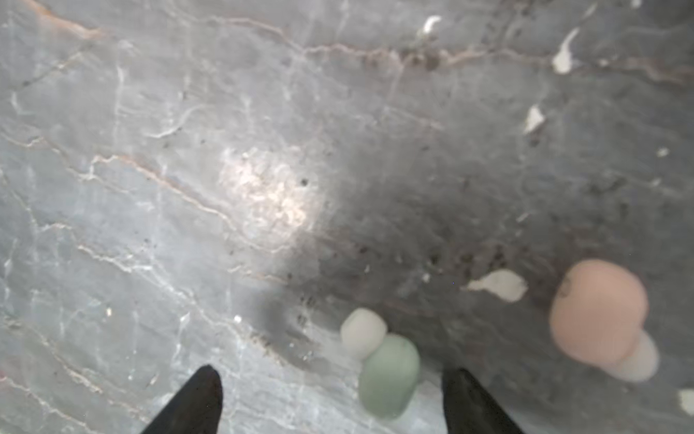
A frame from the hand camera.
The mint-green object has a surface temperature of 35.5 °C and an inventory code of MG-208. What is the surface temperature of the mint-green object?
35.5 °C
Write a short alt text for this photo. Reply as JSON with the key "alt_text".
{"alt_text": "Two small rounded pastel objects, each with a white part, resting on a veined surface"}
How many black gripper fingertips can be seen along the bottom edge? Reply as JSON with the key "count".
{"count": 2}
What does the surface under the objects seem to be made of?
It seems to be made of grey marble or a similar stone.
How far off is pixel <552, 302> from whoever took this picture?
9.0 cm.
the depth at pixel <188, 275>?
11.3 cm.
is the peach earbud @ <598, 309> more distant from the lens than the point @ <128, 116>
Nope.
So how far away from us is the loose mint earbud @ <388, 377> in this picture?
10.1 cm.
